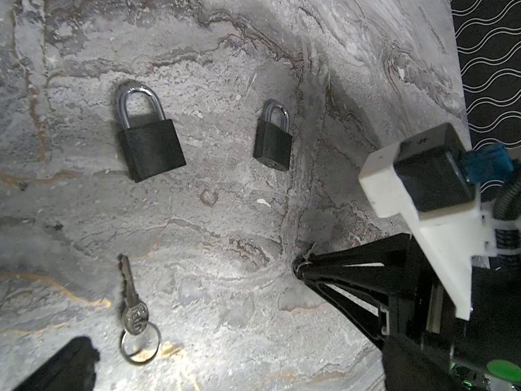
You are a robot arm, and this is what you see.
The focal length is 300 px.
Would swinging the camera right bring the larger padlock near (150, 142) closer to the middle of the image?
no
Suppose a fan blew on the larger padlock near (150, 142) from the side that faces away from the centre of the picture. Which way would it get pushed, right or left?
right
